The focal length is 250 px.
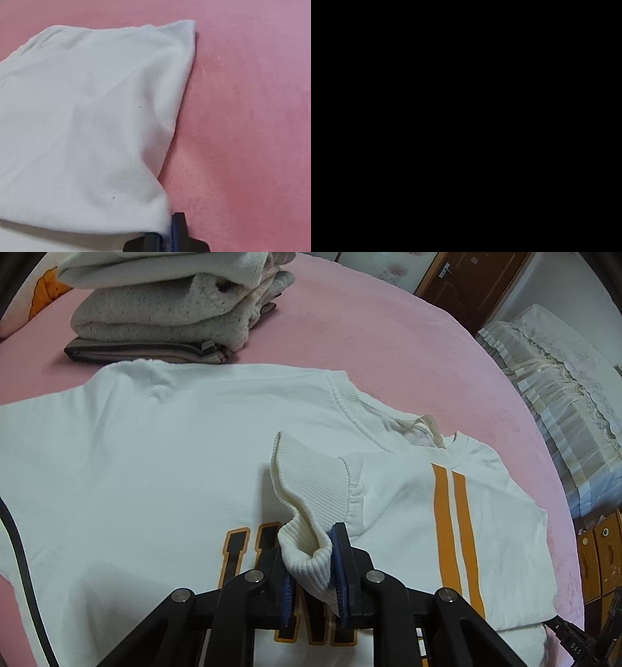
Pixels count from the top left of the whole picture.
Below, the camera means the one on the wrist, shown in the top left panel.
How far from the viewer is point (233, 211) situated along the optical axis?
11.5cm

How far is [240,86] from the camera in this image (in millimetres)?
157

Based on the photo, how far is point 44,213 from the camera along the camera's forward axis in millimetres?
122

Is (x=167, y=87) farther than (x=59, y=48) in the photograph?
No

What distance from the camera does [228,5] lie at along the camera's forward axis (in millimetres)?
223

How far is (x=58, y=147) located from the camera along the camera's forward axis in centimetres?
15.2

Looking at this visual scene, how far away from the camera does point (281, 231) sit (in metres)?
0.102

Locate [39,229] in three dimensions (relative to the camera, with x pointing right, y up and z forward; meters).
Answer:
(-0.068, -0.058, 0.124)

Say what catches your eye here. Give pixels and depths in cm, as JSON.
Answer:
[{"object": "sweatshirt", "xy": [67, 119], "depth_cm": 16.8}]

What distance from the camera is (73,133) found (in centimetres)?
15.7

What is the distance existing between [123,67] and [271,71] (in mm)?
110

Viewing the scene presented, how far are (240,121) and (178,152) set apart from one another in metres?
0.042

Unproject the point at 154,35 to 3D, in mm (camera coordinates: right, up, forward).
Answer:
(-1, 78, 203)

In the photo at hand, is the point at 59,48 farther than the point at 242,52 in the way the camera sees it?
Yes

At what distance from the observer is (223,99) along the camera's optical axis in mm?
154

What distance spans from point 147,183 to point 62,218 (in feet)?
0.164

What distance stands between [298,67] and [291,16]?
8.0cm
